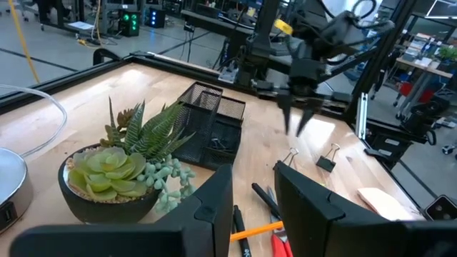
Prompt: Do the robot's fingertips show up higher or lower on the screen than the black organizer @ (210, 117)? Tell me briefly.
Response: In the image, the robot's fingertips appear lower than the black organizer @ (210, 117).

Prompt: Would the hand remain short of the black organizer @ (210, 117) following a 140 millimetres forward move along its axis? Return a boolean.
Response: true

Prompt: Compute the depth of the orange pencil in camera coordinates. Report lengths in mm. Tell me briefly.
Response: Around 270 millimetres.

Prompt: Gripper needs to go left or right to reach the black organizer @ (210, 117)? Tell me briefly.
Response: The answer is left.

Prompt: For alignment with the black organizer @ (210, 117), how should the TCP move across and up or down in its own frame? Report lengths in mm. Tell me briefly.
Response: It's 41 millimetres to the left and 45 millimetres down.

